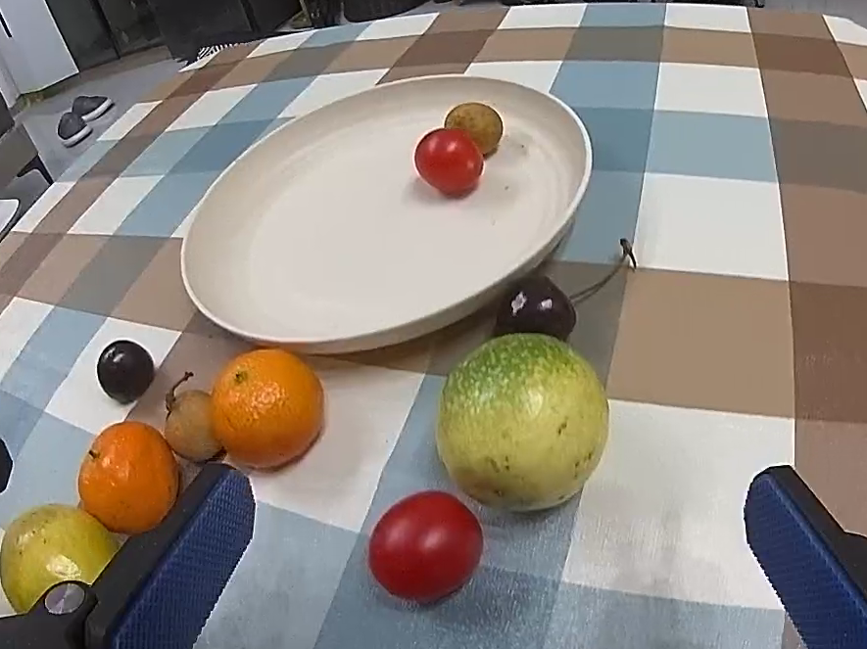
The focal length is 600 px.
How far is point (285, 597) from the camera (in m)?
0.185
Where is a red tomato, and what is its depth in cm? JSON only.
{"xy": [424, 544], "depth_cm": 16.4}
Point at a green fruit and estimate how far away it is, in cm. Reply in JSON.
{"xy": [522, 412], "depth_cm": 16.5}
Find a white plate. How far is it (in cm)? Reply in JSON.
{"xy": [321, 244], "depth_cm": 31.2}
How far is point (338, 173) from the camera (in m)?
0.353
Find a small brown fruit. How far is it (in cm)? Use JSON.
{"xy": [473, 115], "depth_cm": 32.0}
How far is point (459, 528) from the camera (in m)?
0.170
